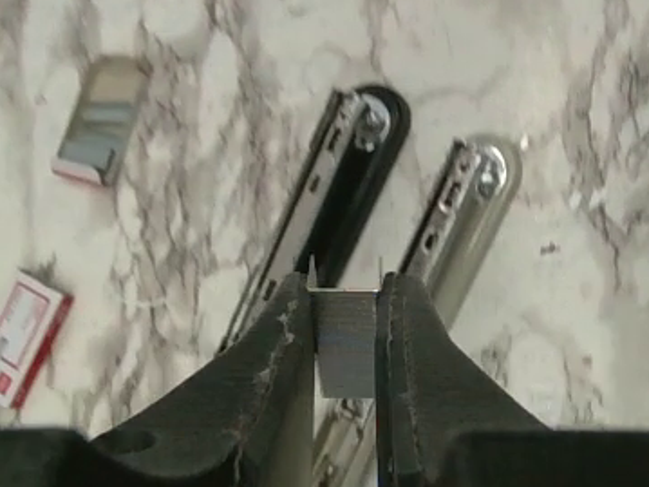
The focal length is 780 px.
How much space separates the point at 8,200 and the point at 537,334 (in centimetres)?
32.8

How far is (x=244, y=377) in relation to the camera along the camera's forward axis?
9.5cm

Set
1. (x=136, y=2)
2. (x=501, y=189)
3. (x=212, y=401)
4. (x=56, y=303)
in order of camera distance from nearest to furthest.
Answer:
(x=212, y=401) → (x=501, y=189) → (x=56, y=303) → (x=136, y=2)

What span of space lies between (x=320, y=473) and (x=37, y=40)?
32.8 cm

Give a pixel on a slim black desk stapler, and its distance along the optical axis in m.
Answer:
(342, 201), 0.388 m

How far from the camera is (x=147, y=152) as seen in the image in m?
0.460

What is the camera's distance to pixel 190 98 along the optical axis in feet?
1.493

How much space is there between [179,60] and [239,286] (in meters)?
0.143

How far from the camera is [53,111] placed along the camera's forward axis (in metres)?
0.494

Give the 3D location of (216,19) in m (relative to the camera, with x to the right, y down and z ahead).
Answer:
(-0.063, -0.132, 0.460)

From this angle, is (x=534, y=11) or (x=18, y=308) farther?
(x=18, y=308)

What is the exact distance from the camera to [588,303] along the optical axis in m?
0.349

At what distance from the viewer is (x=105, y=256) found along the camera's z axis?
1.498 feet

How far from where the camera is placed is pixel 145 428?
0.080 metres

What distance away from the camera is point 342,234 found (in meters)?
0.391

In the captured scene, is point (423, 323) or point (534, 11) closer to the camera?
point (423, 323)

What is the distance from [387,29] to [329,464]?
0.735 ft

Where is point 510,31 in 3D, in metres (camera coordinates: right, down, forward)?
(0.095, -0.108, 0.387)
